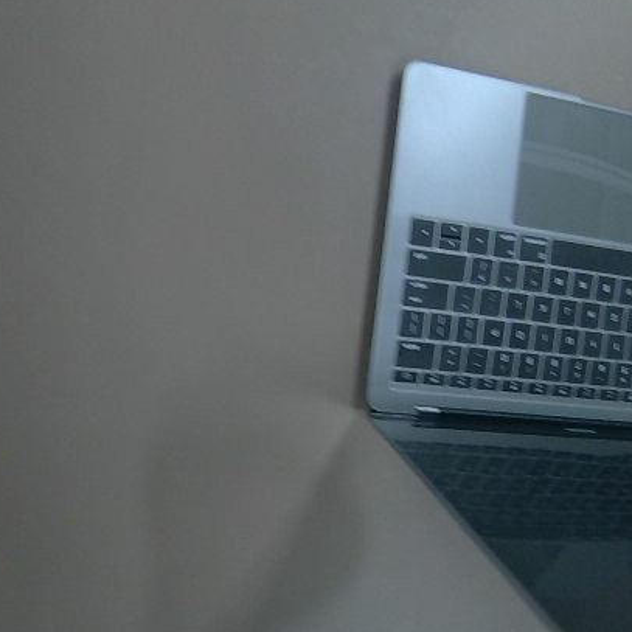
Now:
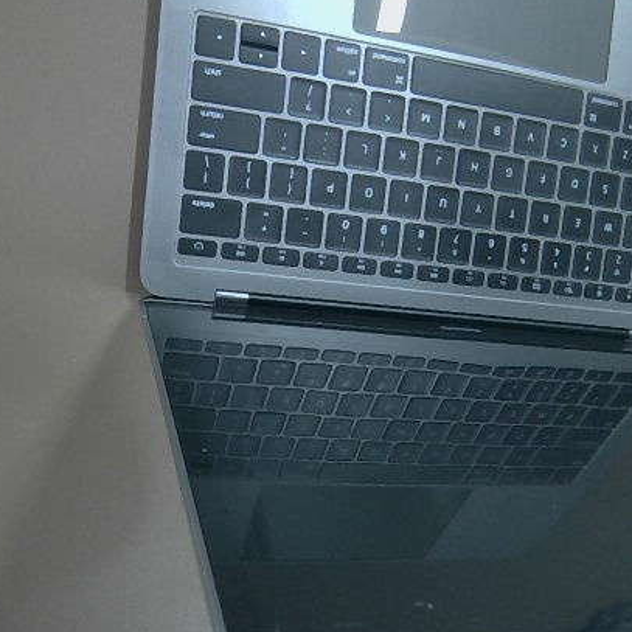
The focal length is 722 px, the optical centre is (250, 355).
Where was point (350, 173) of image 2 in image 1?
[507, 321]
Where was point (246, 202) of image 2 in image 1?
[438, 344]
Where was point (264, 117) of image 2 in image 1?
[452, 285]
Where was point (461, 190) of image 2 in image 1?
[582, 331]
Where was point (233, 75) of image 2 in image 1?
[433, 257]
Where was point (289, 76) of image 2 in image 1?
[469, 257]
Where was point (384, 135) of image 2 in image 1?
[531, 295]
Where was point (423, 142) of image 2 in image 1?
[556, 298]
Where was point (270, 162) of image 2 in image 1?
[455, 316]
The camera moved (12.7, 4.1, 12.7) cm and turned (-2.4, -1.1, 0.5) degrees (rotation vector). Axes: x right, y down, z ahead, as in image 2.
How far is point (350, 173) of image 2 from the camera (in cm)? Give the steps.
Same point in image 1: (507, 321)
Lens distortion: small
With the camera's turn undone = (507, 321) rotated by (2.4, 1.1, -0.5) degrees = (523, 288)
Disparity in x = 523 - 350 = 173 px
Pixels from centre = 523 - 250 = 273 px
Depth = (focal length · move right - pixels from centre · move ahead) / disparity = (722 · 12.7 - 273 · 12.7) / 173 = (9169.4 - 3467.1) / 173 = 5702.3 / 173 = 33.0 cm
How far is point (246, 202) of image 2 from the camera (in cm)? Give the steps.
Same point in image 1: (438, 344)
Lens distortion: small
With the camera's turn undone = (438, 344) rotated by (2.4, 1.1, -0.5) degrees = (453, 312)
Disparity in x = 453 - 246 = 207 px
Pixels from centre = 453 - 250 = 203 px
Depth = (focal length · move right - pixels from centre · move ahead) / disparity = (722 · 12.7 - 203 · 12.7) / 207 = (9169.4 - 2578.1) / 207 = 6591.3 / 207 = 31.8 cm
